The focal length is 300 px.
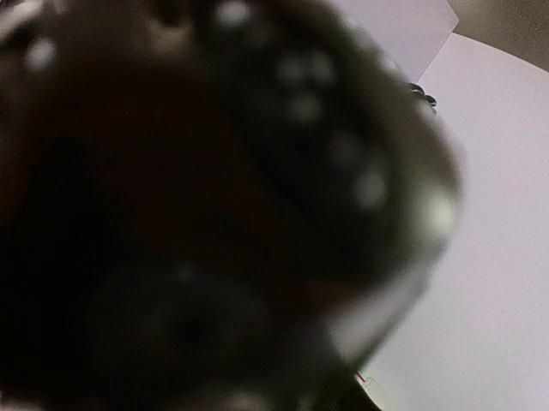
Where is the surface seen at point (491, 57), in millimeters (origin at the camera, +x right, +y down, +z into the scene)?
(556, -370, 524)

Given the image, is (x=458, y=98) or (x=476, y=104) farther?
(x=458, y=98)

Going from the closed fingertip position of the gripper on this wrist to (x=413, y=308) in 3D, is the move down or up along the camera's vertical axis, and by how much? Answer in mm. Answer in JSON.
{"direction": "down", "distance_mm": 175}

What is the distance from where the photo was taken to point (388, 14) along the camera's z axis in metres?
0.564

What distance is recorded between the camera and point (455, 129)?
59.2cm

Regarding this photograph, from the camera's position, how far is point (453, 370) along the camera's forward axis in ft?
1.476

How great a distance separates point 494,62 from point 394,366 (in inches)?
30.10

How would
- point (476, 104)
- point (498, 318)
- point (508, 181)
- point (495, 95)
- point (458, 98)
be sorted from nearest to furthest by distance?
point (498, 318) → point (508, 181) → point (495, 95) → point (476, 104) → point (458, 98)

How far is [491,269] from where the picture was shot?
45.6 centimetres

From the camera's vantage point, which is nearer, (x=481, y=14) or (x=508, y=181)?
(x=508, y=181)

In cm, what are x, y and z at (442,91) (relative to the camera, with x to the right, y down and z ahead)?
(45.2, -29.9, 63.8)

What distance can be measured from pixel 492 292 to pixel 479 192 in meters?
0.210

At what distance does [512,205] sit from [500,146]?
0.437 ft

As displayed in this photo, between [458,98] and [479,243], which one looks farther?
[458,98]

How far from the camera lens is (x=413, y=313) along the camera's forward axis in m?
0.569

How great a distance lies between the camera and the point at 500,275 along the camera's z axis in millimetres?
436

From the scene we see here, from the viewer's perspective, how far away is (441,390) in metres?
0.451

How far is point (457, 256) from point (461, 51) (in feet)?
1.764

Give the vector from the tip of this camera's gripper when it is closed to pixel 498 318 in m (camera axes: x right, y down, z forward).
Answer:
(0.433, 0.160, 0.319)

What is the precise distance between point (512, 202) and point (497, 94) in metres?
0.262

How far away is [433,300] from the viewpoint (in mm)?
541

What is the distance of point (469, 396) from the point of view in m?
0.398

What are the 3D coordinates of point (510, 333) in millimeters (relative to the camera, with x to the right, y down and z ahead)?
(448, 235, 382)

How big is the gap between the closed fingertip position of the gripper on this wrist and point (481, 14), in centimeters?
101.8

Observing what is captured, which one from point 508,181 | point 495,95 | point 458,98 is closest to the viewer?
point 508,181

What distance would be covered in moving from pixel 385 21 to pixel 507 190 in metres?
0.471
